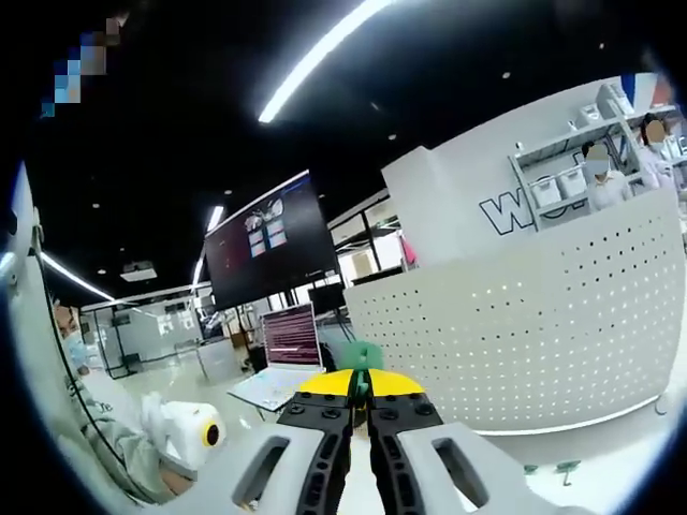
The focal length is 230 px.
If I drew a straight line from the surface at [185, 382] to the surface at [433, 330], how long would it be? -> Approximately 4.15 m.
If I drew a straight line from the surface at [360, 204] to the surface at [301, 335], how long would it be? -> Approximately 3.78 m.
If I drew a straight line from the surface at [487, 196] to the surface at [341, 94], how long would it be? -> Approximately 1.98 m.
